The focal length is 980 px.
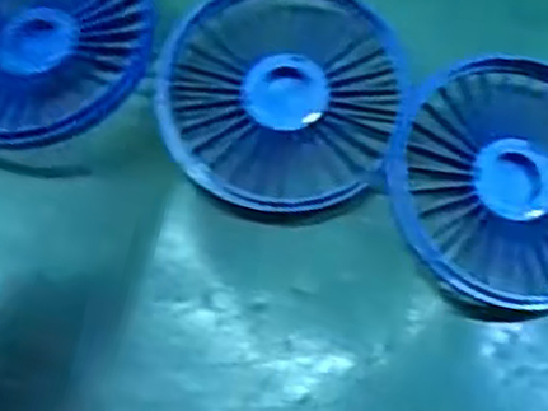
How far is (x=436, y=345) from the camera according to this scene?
12.66 inches

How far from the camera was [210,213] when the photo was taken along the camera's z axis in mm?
349

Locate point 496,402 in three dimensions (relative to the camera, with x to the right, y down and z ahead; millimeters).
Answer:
(72, 64, 316)

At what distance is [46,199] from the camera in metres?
0.350

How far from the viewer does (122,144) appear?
0.353 meters

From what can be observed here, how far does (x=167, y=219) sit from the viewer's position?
0.354m

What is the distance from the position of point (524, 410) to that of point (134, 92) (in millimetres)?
173

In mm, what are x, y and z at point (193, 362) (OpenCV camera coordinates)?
(-26, 52, 329)

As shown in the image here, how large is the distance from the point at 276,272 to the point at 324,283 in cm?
1.7

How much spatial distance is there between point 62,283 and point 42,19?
0.317 ft

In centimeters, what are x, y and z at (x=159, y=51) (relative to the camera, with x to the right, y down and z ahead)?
(-4.1, -5.5, 34.9)

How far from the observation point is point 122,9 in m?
0.364

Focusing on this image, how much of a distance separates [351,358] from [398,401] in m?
0.021

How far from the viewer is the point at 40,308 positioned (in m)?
0.352

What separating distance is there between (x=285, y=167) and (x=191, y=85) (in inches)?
1.74

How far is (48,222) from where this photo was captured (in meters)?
0.351

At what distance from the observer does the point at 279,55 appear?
35.4 centimetres

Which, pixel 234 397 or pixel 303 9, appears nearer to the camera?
pixel 234 397

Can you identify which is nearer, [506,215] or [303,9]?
[506,215]

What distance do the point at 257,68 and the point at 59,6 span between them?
7.9 cm
